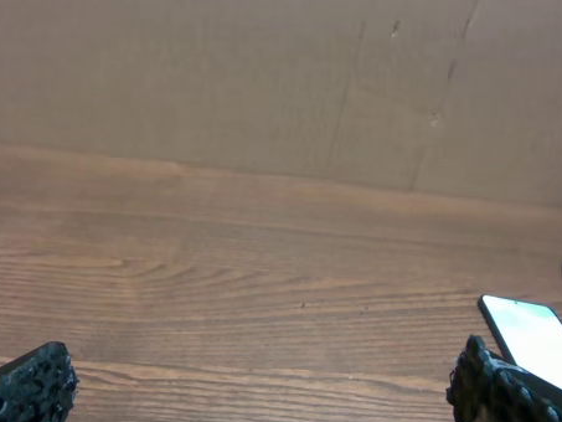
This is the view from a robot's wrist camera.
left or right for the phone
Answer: Right
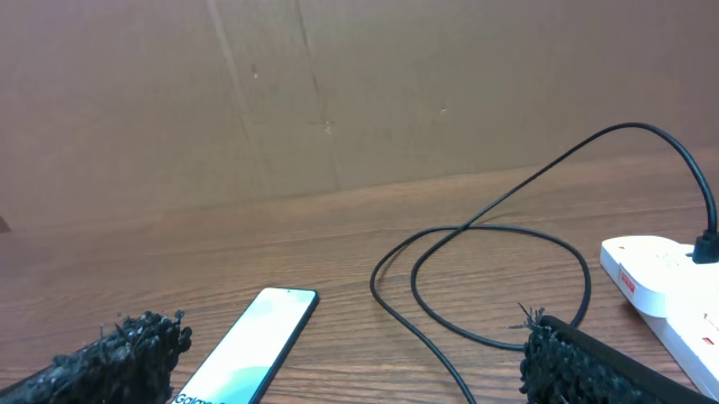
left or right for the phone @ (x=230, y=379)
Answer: Left
